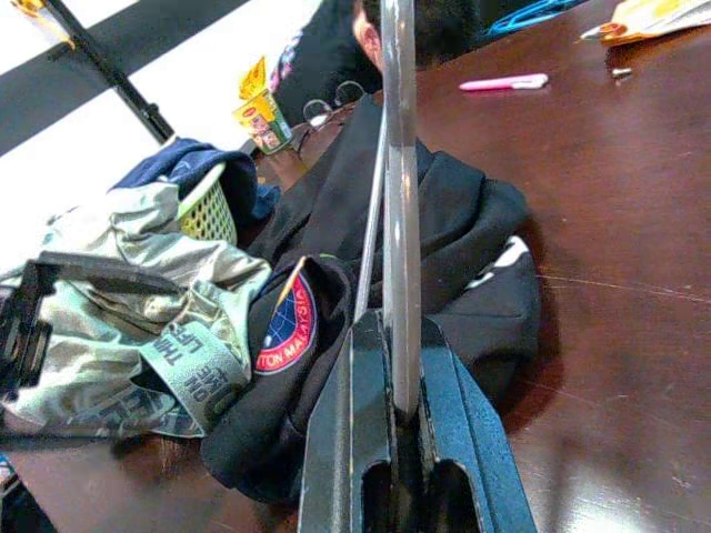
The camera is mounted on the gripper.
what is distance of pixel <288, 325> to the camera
21.9 centimetres from the camera.

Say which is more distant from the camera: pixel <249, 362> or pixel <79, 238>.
Probably pixel <79, 238>.

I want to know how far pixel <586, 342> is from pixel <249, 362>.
Straight line: 16.7 centimetres.

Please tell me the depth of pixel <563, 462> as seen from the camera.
Roughly 17.0 centimetres from the viewpoint.

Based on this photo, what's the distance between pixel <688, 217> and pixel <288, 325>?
Close to 21.0 centimetres.

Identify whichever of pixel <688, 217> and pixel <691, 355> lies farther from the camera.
pixel <688, 217>

